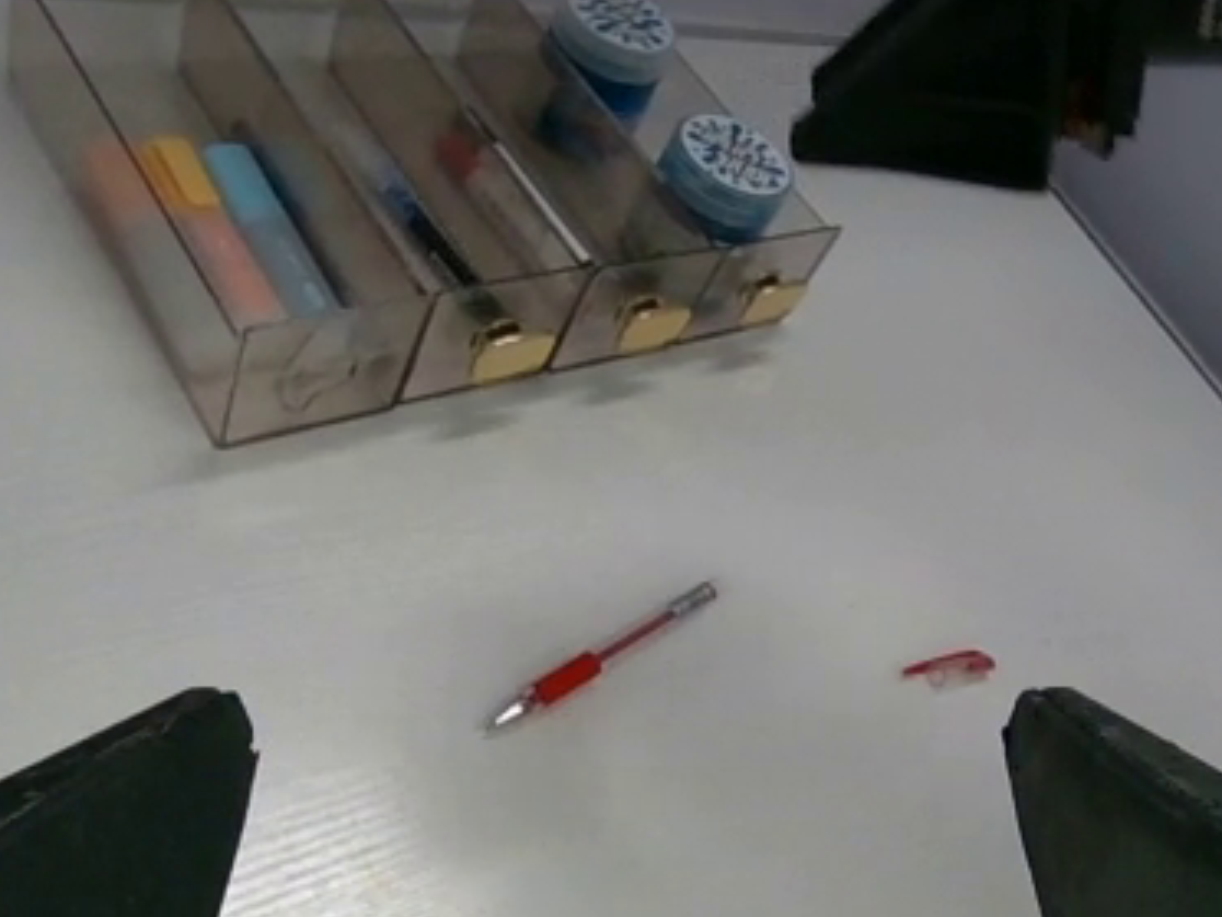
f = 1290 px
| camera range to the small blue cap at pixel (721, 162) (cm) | 61.0 |
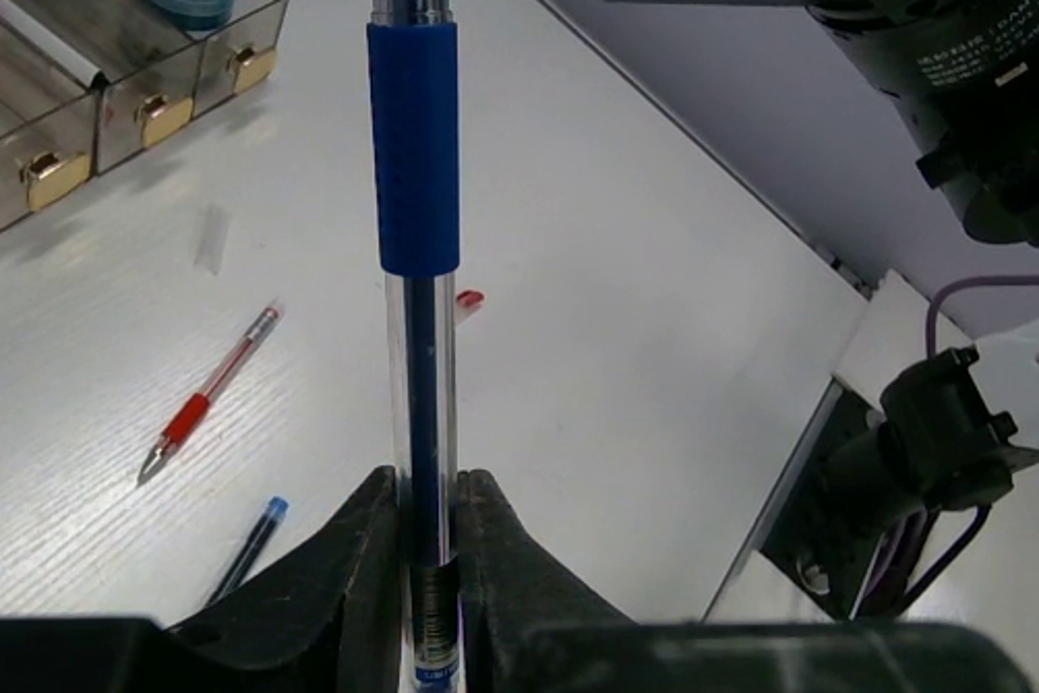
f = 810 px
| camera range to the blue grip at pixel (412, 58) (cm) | 8.8 |
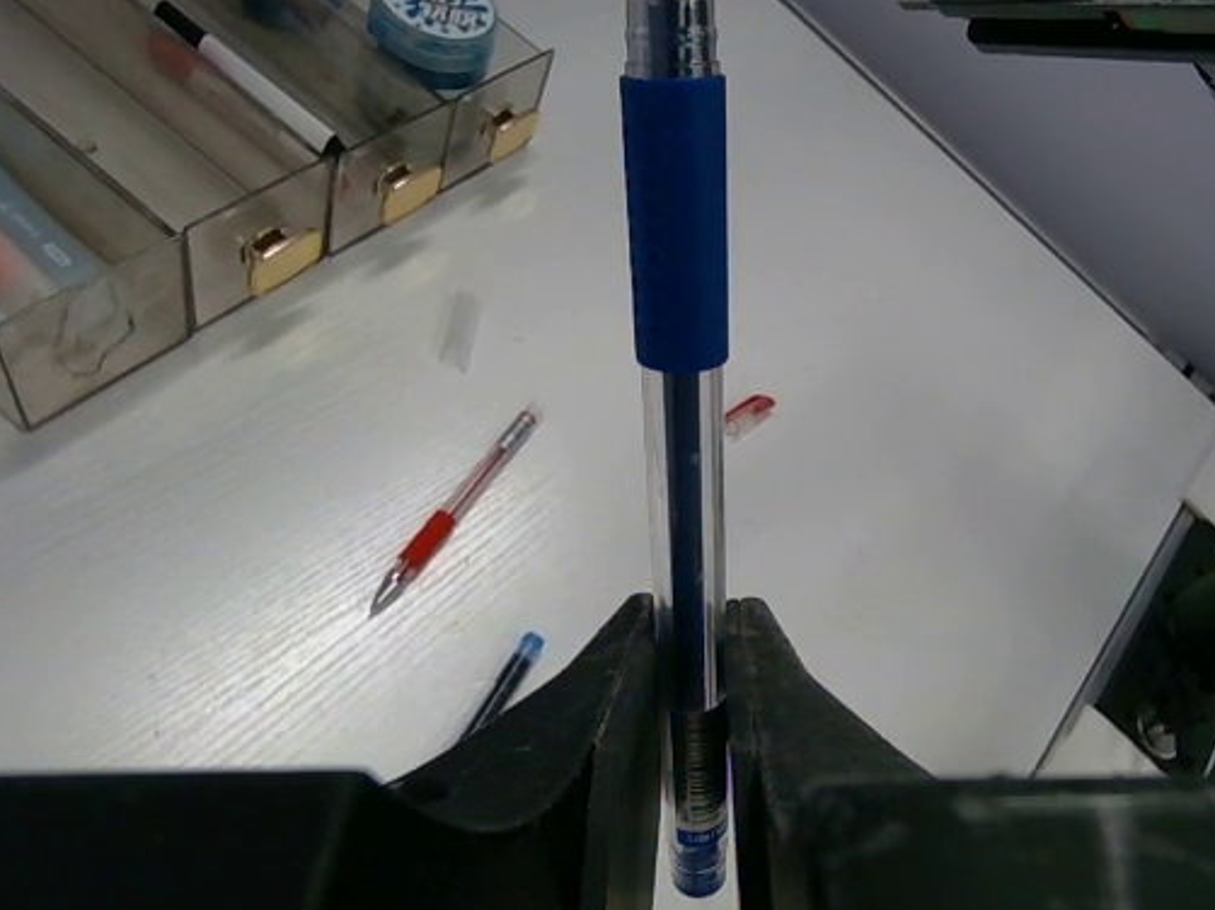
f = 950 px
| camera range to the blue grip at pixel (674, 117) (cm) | 8.8 |
